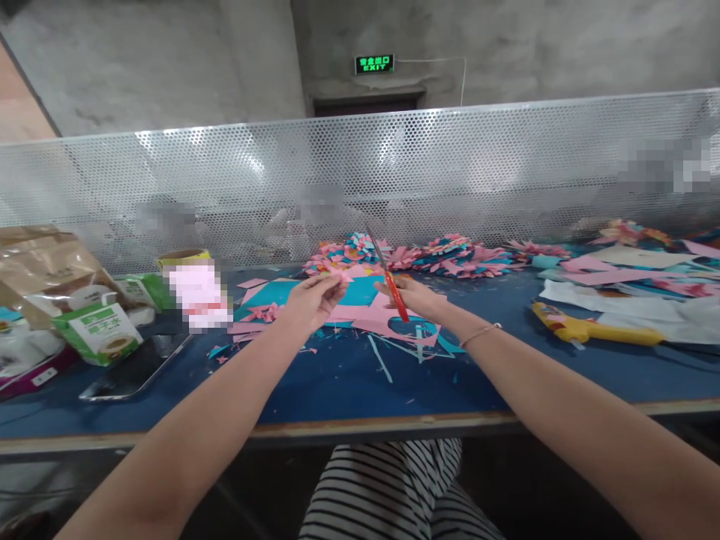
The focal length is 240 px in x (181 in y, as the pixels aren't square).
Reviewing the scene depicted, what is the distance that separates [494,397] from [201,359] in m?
0.37

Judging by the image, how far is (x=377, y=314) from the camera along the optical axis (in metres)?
0.44

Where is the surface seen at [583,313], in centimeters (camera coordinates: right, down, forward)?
(36.6, 9.7, 45.4)

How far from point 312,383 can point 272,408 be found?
5.3 centimetres

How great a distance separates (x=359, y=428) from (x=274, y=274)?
1.772 ft

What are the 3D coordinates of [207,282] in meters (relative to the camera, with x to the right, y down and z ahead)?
(-0.289, 0.032, 0.425)

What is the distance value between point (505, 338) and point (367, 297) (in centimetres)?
27.0

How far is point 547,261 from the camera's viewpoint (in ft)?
2.17

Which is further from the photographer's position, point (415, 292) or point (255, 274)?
point (255, 274)

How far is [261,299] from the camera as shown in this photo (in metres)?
0.52

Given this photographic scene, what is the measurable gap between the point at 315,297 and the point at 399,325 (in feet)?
0.56

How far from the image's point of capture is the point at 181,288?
0.40 m

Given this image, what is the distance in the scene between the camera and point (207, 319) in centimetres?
41.9

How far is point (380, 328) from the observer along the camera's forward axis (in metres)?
0.40

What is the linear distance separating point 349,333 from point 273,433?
19.1cm

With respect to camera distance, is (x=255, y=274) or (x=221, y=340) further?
(x=255, y=274)

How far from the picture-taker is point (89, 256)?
40.8 cm

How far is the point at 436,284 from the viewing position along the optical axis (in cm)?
58.4

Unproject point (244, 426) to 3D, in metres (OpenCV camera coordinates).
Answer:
(-0.109, 0.196, 0.212)

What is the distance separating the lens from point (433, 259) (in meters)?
0.68
